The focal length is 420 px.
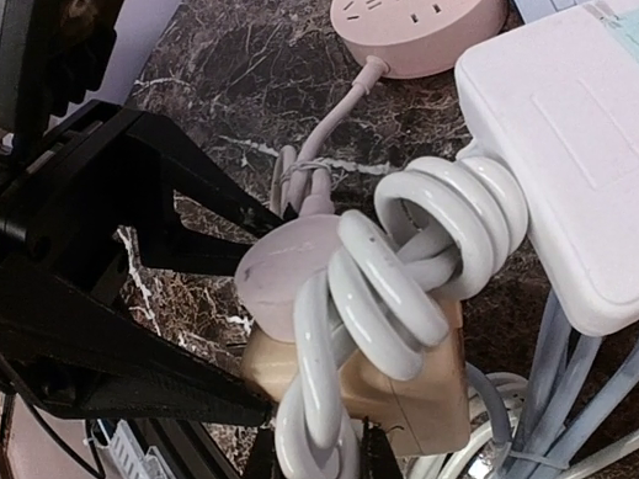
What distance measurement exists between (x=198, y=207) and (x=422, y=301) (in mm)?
274

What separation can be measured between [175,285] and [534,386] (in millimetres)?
270

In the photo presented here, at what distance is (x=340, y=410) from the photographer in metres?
0.073

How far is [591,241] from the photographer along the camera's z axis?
69mm

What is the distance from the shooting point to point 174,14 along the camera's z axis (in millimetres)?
482

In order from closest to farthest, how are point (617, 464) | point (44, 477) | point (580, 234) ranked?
point (580, 234) < point (617, 464) < point (44, 477)

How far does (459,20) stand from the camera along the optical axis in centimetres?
17.7

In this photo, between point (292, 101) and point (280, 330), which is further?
point (292, 101)

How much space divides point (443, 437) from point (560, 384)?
5.7cm

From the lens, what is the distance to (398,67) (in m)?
0.205

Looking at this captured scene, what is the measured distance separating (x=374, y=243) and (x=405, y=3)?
0.172 metres

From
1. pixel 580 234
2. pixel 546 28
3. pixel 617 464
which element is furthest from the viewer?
pixel 617 464

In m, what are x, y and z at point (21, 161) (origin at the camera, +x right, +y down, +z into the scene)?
(-0.094, -0.024, 0.109)

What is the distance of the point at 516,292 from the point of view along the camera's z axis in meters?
0.169

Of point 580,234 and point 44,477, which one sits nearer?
point 580,234

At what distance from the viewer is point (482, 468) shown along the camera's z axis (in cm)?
15.5

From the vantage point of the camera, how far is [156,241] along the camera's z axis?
162 mm

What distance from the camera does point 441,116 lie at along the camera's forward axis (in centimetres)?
21.1

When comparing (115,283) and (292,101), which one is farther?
(292,101)

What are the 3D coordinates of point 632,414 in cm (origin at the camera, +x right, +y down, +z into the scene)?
(12.4, 7.0, 12.6)

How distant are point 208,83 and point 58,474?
51.1 cm

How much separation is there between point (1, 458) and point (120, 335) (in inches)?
36.39

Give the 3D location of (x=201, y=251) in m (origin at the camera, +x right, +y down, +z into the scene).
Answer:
(-0.047, 0.005, 0.164)
